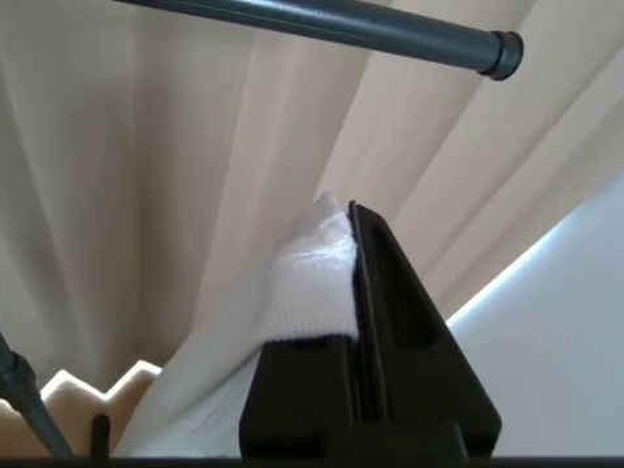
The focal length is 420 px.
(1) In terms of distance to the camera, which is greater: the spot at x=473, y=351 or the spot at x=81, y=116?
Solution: The spot at x=473, y=351.
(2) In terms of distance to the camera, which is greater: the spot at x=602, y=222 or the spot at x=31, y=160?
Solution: The spot at x=602, y=222.
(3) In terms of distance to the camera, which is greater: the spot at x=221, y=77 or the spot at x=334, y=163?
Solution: The spot at x=334, y=163.
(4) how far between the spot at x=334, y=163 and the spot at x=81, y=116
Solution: Approximately 36.3 cm.
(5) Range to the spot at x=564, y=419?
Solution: Approximately 100.5 cm.
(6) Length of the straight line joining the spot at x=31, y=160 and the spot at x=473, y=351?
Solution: Approximately 121.9 cm.
